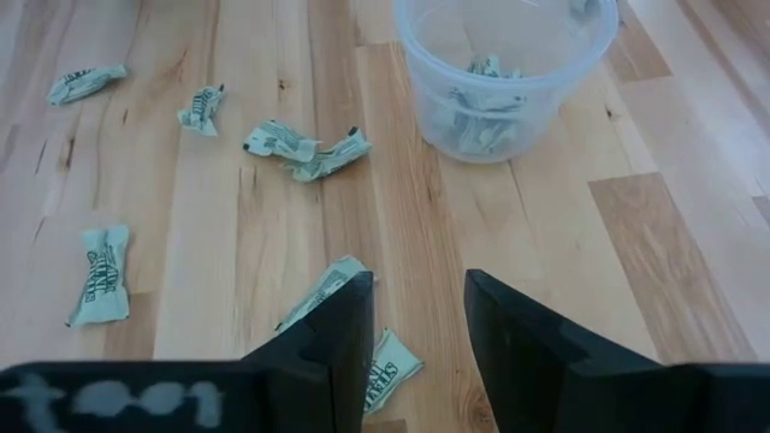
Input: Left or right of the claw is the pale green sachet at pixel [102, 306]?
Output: left
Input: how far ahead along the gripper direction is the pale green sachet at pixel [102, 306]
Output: approximately 3.5 in
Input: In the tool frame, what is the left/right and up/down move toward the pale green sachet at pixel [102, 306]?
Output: left: 6.7 in / down: 2.5 in
